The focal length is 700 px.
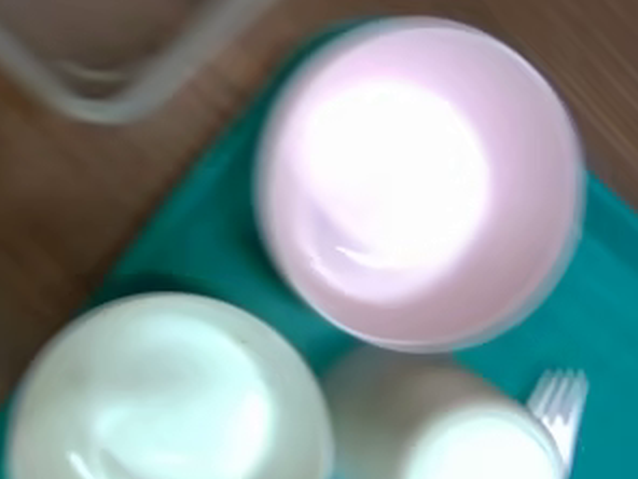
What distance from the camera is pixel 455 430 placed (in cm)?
23.9

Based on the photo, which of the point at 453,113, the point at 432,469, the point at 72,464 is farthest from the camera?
the point at 453,113

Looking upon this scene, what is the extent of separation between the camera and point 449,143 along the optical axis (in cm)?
30.6

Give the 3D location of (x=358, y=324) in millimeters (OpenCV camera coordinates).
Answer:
(14, 33, 276)

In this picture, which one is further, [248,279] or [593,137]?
[593,137]

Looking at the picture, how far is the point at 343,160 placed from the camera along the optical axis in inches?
11.62

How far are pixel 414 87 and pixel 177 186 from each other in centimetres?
10.3

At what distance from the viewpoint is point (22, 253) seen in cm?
28.1

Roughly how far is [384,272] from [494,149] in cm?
6.5

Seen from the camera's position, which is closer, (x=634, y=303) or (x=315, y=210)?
(x=315, y=210)

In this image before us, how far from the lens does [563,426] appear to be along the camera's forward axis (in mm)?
338

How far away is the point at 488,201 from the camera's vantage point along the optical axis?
0.311 metres

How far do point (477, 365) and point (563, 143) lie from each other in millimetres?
103

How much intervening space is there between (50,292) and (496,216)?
7.42 inches

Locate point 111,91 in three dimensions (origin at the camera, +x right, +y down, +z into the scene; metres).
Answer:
(-0.088, -0.063, 0.289)

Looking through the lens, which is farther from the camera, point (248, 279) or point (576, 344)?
point (576, 344)

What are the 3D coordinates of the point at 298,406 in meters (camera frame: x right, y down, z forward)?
(-0.008, 0.064, 0.269)

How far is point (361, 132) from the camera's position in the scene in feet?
0.964

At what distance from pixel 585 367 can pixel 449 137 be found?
0.414 feet

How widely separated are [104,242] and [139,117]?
0.055 metres

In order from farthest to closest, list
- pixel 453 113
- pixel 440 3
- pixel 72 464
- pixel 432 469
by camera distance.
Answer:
pixel 440 3
pixel 453 113
pixel 72 464
pixel 432 469

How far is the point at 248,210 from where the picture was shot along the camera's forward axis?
0.302 meters

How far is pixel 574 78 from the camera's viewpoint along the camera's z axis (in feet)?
1.114
